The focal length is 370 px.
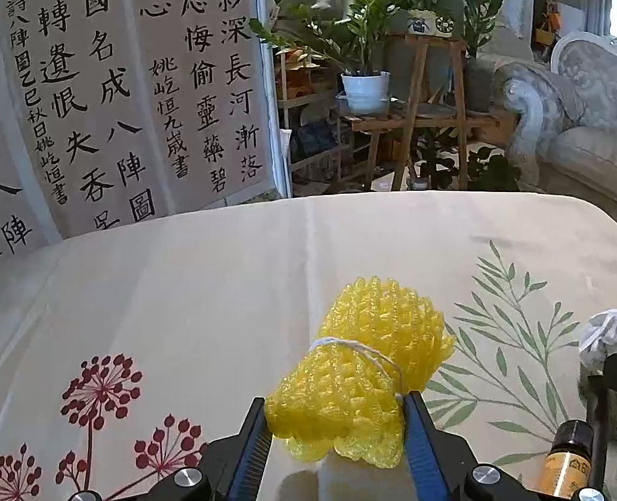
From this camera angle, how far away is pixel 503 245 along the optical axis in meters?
0.259

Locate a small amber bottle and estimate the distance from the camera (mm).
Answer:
(567, 461), 100 mm

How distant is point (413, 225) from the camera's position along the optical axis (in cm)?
28.7

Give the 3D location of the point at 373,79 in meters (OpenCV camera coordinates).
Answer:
(0.187, -0.540, 1.039)

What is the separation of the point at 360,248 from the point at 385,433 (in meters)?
0.180

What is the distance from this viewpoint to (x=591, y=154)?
1095 mm

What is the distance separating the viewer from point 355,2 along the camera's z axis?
0.970 meters

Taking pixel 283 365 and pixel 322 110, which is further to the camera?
pixel 322 110

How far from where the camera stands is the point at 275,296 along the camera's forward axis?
22.8 cm

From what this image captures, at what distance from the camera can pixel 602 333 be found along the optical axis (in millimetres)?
137

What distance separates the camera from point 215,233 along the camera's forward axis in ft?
0.981

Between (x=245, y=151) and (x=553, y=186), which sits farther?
(x=553, y=186)

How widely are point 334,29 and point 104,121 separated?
73.2cm

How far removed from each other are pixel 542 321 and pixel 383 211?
0.160m

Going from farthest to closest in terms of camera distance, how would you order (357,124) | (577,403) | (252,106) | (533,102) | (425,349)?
1. (533,102)
2. (357,124)
3. (252,106)
4. (577,403)
5. (425,349)

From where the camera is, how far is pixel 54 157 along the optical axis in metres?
0.626

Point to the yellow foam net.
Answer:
(367,375)

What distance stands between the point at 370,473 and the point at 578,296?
0.634ft

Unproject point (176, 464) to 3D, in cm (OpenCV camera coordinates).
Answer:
(-6.2, 9.4, 13.7)

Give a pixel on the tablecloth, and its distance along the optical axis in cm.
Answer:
(152, 303), 23.2 cm
